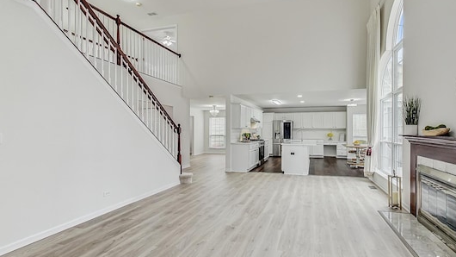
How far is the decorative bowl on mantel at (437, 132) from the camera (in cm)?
258.8
